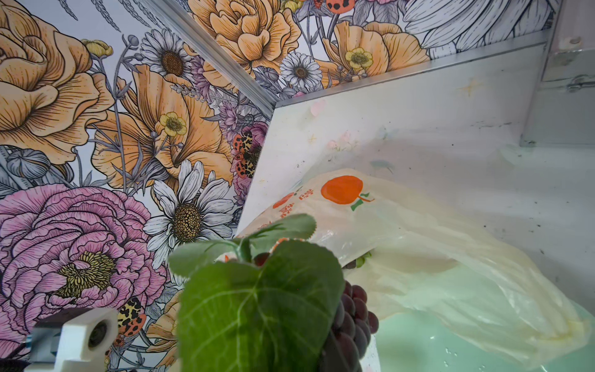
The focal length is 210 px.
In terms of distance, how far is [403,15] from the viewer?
38.1 cm

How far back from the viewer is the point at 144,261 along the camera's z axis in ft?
1.753

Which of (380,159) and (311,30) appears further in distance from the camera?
(311,30)

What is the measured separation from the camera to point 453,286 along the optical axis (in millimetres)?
248

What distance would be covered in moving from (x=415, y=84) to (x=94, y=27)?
2.195 feet

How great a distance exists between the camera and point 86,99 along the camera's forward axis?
0.431 meters

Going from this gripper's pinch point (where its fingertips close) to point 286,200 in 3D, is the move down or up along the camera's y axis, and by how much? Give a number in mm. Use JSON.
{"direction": "up", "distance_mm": 44}

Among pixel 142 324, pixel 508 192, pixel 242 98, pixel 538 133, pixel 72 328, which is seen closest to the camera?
pixel 72 328

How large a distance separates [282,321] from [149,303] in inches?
25.70

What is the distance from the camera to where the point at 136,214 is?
51.3 cm

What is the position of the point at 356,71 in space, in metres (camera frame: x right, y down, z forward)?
(0.167, -0.301, 0.531)

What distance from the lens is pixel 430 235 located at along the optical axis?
0.669ft

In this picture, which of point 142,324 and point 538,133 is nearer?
point 538,133

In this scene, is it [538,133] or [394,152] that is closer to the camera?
[538,133]

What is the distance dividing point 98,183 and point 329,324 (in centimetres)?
58.6

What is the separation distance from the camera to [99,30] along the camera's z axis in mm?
435

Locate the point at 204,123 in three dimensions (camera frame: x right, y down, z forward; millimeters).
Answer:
(-256, -201, 612)

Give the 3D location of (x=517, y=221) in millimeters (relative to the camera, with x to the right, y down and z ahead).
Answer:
(307, 31, 283)

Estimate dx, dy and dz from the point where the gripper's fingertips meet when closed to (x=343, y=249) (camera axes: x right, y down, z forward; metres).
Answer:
(0.061, 0.007, 0.147)

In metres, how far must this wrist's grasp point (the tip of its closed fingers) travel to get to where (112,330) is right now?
0.200

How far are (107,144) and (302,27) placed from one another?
1.626 ft

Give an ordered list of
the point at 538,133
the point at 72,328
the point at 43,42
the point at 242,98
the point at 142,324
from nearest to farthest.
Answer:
the point at 72,328 < the point at 538,133 < the point at 43,42 < the point at 142,324 < the point at 242,98

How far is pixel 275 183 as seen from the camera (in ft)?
1.989

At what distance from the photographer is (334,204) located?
268 millimetres

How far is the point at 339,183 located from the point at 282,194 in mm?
290

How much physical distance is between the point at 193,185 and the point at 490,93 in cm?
68.1

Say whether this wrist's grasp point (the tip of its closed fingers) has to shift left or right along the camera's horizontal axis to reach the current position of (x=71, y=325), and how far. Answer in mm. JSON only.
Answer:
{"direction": "left", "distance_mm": 178}
